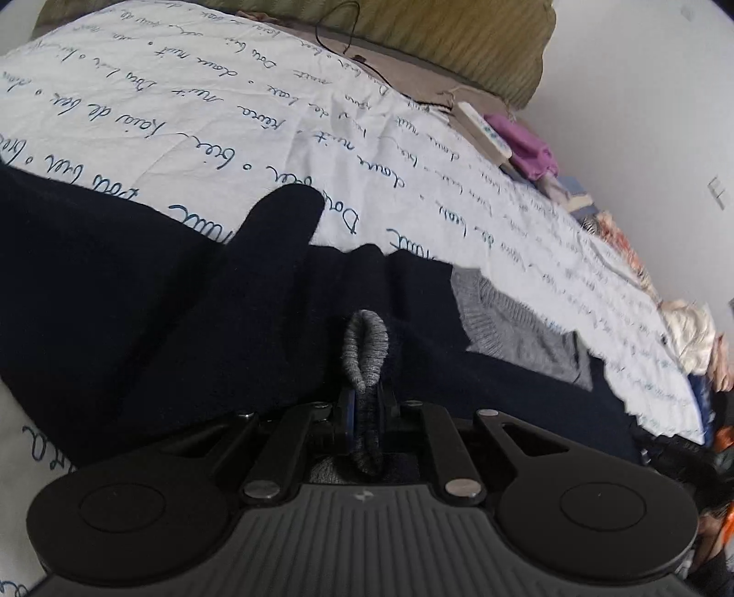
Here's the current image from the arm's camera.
What distance is there between the dark garment near (138, 294) and the surface at (123, 377), in centimeters? Tell me briefly.
Roughly 3.7 centimeters in a straight line.
depth from camera for the dark garment near (138, 294)
(Unit: centimeters) Answer in a sentence.
The camera is 12.4 centimeters from the dark garment near (138, 294).
Please tell me the depth of the surface at (123, 377) as seen from the camera. (Unit: centimeters) Tell me briefly.
10.5 centimeters, roughly.
Estimate how far from the lens the surface at (522, 276) is. (Unit: centimeters) Tell me briefly.
Approximately 32.4 centimeters.
At what distance from the camera does the surface at (73, 262) appear, in centimeters? Answer in a sentence.
Its depth is about 10.5 centimeters.
Let me know the depth of the surface at (483, 286). (Unit: centimeters) Tell me briefly.
27.2 centimeters from the camera.
